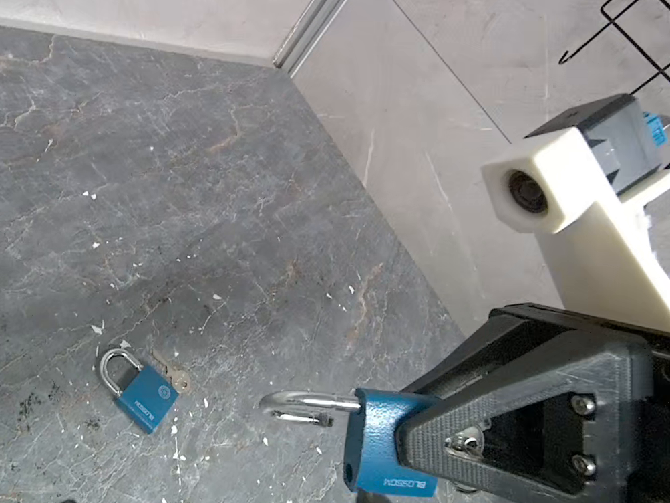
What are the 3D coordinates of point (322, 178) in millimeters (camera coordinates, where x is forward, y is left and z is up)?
(680, 25, 99)

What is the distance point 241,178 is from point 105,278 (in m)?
0.241

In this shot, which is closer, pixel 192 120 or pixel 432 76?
pixel 192 120

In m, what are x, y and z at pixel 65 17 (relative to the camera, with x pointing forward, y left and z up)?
(0.482, 0.318, 0.261)

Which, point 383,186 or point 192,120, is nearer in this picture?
point 192,120

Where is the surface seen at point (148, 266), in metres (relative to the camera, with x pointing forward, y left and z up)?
(0.381, 0.170, -0.012)

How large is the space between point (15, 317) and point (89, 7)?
1.300 ft

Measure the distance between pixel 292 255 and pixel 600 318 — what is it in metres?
0.359

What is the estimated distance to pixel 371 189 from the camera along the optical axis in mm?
816

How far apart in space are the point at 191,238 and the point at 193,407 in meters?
0.165

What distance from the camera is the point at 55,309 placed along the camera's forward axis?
0.300m

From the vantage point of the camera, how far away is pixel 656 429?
0.187 meters

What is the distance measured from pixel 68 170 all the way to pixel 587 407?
0.401 metres

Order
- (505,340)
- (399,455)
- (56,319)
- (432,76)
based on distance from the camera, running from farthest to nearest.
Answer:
(432,76)
(56,319)
(505,340)
(399,455)

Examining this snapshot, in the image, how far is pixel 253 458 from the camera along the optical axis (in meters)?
0.356

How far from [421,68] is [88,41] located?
19.16 inches

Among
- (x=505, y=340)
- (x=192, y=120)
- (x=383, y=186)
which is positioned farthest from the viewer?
(x=383, y=186)

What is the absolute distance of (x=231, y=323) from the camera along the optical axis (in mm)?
416

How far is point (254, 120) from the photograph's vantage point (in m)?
0.641

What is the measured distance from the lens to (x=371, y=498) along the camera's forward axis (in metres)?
0.094

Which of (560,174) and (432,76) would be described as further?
(432,76)

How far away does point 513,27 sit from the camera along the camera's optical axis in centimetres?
68.0

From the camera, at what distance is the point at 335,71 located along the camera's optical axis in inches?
32.15
